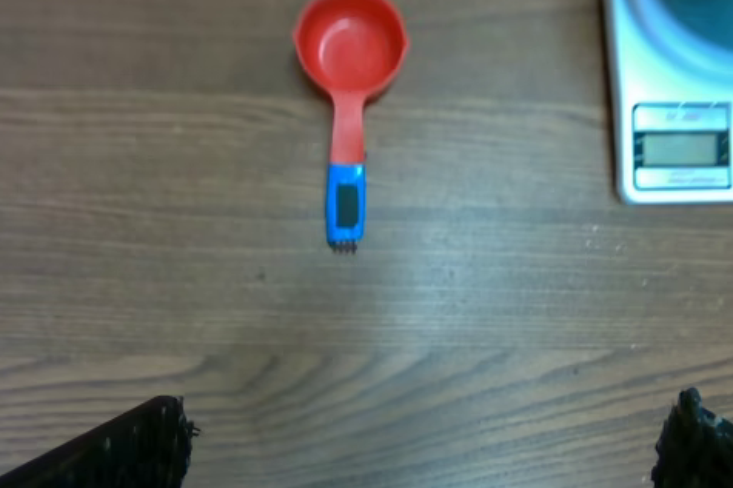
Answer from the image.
Exercise: find the lateral displacement from the fingertips to the red scoop @ (350,34).
(a) left by 52 millimeters (b) right by 52 millimeters
(a)

How do I reposition the tool tip sideways and up or down so it's aimed at the scale @ (727,114)?
(a) left by 192 millimeters / up by 9 millimeters (b) right by 192 millimeters / up by 9 millimeters
(b)

If I want the jaws centered on the red scoop @ (350,34) vertically in the wrist view, how far up or down do I go?
(a) up by 55 millimeters (b) down by 55 millimeters
(a)

How far forward, along the gripper's axis, is the scale @ (727,114) from the tips of the jaws?
(a) 804 millimeters (b) 258 millimeters (c) 550 millimeters (d) 377 millimeters
(b)

How far does the TCP still need to travel forward to reach the level of the red scoop @ (350,34)?
(a) 454 millimeters (b) 273 millimeters
(b)

